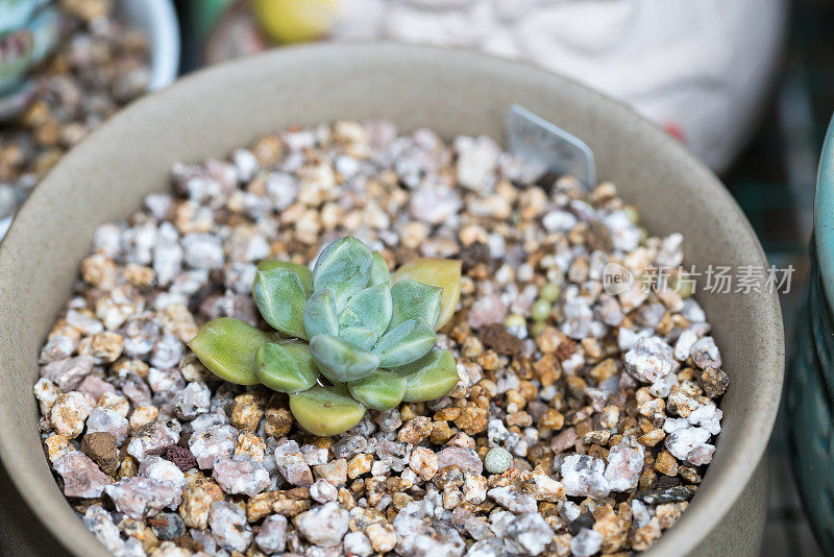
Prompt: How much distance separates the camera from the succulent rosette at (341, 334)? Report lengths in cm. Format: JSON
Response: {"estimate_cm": 21.3}

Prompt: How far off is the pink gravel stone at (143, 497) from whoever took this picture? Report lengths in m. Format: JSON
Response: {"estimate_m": 0.209}

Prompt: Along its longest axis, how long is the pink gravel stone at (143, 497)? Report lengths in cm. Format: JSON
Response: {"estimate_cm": 1.1}

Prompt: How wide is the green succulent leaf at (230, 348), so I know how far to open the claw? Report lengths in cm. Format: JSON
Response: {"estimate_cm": 1.0}

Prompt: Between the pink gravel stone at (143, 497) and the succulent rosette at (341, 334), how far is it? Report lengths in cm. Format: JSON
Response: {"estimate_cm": 3.9}

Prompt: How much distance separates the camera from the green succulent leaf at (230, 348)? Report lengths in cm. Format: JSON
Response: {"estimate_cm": 21.8}

